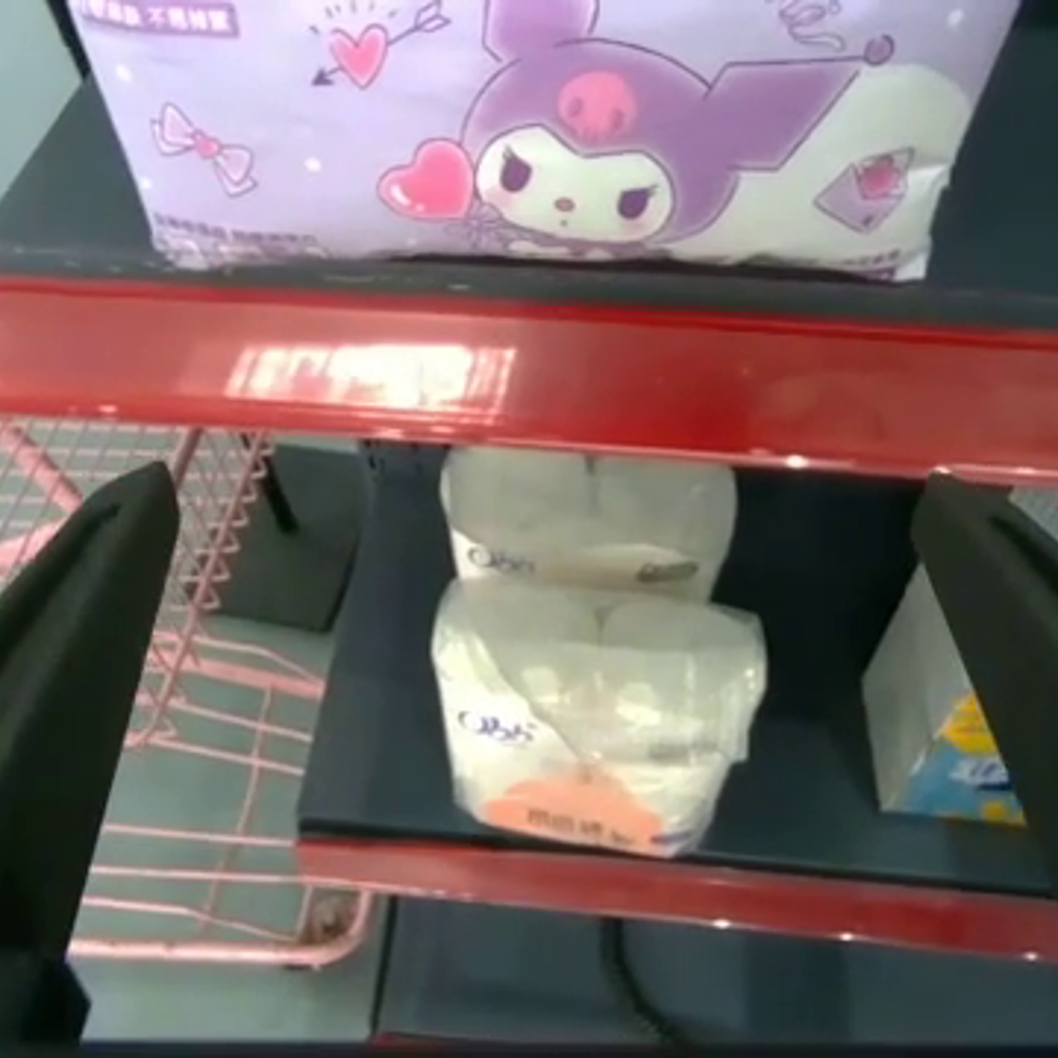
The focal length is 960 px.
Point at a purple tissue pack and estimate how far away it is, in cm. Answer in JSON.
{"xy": [542, 119], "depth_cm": 19.7}
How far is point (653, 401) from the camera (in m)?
0.248
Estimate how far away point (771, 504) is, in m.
0.706
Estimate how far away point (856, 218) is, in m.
0.218
